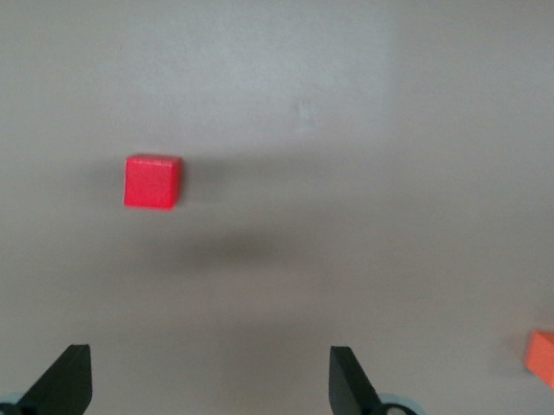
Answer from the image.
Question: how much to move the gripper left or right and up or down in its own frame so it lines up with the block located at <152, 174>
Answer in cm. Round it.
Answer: 7 to the left; 7 up

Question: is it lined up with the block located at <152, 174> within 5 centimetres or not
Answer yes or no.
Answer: no

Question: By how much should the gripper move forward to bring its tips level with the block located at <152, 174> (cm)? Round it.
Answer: 24

